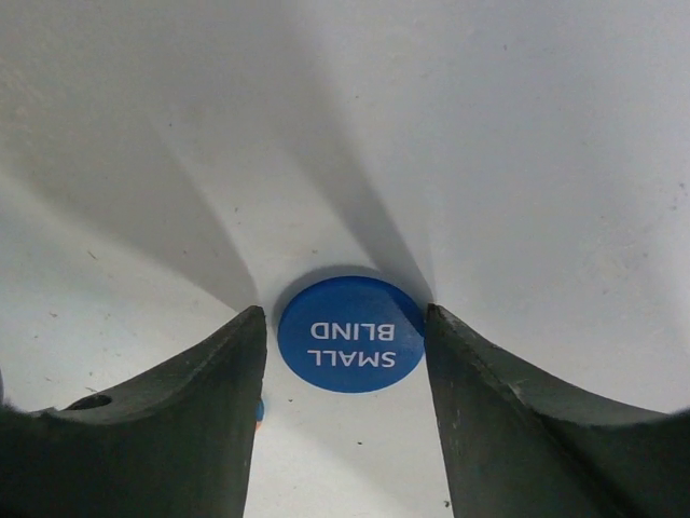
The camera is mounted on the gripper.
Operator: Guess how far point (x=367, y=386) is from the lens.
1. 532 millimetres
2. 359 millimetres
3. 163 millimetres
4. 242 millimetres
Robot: 3.
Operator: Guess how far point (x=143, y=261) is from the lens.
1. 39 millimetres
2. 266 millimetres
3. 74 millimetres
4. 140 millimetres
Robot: 4.
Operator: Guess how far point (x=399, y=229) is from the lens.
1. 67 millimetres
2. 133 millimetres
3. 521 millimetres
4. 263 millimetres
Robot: 2.
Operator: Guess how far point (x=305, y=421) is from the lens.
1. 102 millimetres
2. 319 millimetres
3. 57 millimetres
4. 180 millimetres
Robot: 4.
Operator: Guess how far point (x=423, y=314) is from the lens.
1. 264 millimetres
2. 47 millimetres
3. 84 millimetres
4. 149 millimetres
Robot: 4.
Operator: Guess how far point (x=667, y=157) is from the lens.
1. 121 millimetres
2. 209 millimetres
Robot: 1.
